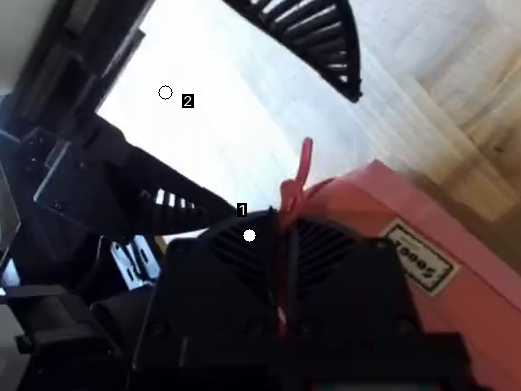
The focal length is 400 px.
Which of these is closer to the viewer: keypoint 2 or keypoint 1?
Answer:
Keypoint 1 is closer to the camera.
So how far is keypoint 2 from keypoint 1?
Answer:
Roughly 25.3 cm.
